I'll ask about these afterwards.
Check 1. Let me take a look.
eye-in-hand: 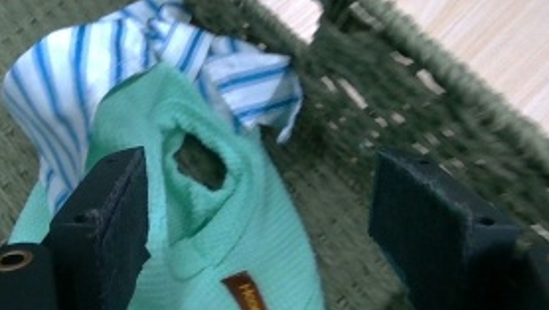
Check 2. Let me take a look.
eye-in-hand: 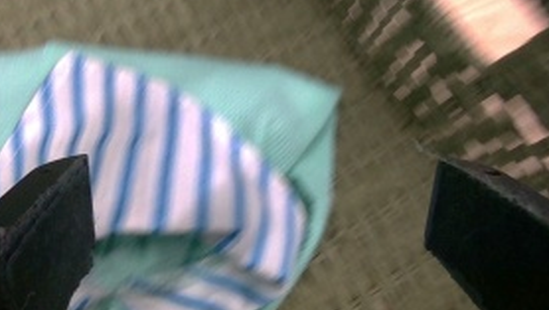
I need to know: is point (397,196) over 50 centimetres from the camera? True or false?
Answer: false
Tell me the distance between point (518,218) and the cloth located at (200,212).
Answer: 11.9 centimetres
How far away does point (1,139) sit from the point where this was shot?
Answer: 18.7 centimetres
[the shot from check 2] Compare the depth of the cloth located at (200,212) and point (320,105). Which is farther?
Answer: point (320,105)
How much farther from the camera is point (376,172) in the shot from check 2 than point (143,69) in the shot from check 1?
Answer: 4.5 centimetres
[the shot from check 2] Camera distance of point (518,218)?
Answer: 7.7 centimetres
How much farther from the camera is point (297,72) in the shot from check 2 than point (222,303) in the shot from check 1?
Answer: 4.7 centimetres
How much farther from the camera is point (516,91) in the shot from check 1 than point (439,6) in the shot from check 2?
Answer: 9.8 centimetres
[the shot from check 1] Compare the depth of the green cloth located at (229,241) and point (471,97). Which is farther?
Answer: the green cloth located at (229,241)
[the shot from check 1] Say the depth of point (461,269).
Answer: 7.4 centimetres
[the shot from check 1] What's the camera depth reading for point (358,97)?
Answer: 16.7 centimetres
